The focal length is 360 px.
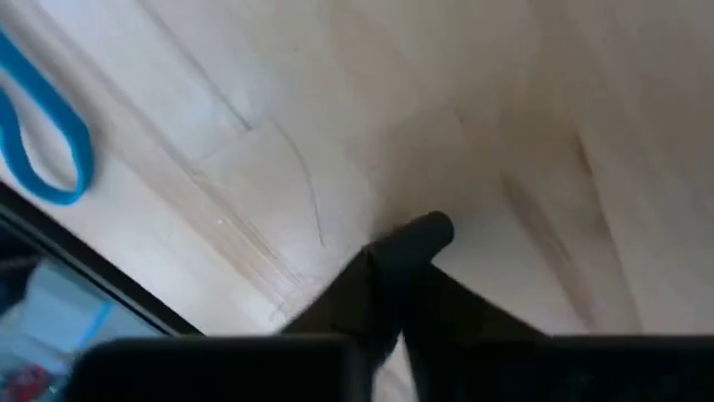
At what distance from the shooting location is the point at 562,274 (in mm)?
94

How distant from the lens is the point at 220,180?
106 mm

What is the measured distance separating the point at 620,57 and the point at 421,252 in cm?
5.5

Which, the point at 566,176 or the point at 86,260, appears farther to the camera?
the point at 86,260

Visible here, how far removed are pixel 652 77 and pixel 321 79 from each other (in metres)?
0.060

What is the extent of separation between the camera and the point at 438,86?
0.235 feet

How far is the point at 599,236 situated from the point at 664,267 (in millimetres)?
17

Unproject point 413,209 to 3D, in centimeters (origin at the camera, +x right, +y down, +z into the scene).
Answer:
(1.5, 0.3, 9.4)

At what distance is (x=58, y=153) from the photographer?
11.9 centimetres

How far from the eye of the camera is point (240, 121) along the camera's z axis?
0.090 m

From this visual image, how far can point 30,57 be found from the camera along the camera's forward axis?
0.312ft

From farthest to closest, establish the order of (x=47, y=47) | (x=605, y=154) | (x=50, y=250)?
(x=50, y=250)
(x=47, y=47)
(x=605, y=154)

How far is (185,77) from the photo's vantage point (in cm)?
8.6

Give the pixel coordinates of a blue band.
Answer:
(46, 145)

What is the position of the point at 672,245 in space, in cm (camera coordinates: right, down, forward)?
(7.1, 1.0, 8.0)

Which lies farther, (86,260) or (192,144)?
(86,260)

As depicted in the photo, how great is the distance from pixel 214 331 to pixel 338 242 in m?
0.107

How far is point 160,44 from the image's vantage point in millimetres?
82
